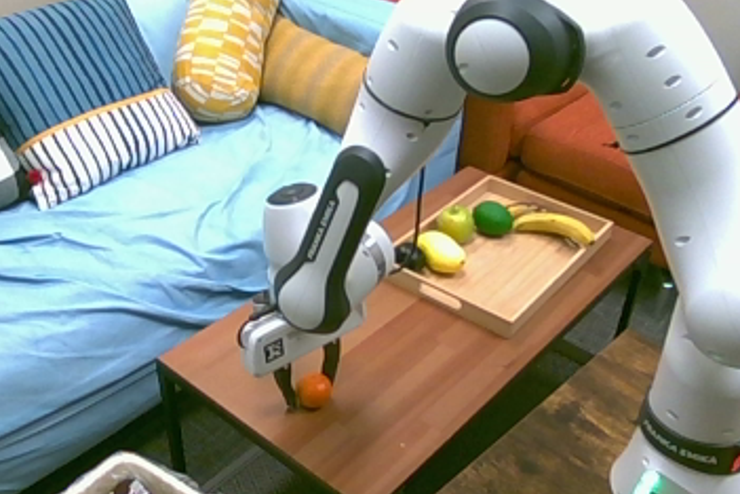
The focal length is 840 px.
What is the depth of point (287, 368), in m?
1.195
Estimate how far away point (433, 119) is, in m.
0.896
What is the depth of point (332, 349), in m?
1.235
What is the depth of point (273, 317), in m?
1.149
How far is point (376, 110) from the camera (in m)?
0.906
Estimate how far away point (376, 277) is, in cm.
103.8
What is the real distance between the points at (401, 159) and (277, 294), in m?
0.309
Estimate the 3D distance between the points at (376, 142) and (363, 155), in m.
0.019
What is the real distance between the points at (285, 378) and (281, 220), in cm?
25.9
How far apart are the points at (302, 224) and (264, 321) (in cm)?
16.0
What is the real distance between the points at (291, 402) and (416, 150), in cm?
48.0
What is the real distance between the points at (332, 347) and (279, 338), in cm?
10.9
